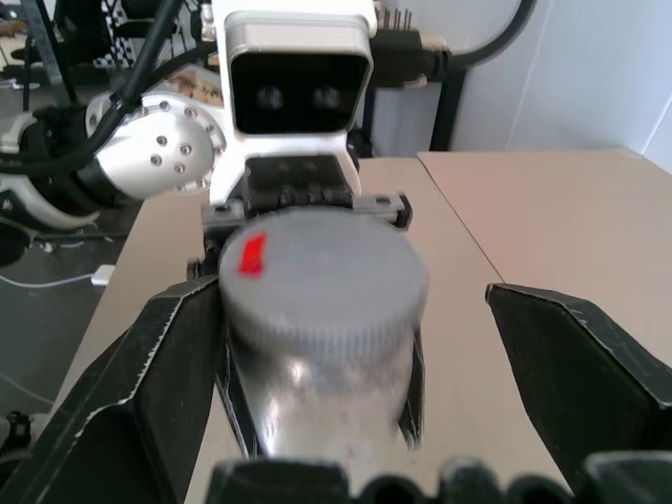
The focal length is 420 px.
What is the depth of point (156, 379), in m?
0.062
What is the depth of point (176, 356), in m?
0.069
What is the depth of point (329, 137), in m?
0.152
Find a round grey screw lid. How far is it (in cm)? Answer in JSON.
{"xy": [320, 282], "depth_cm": 8.6}
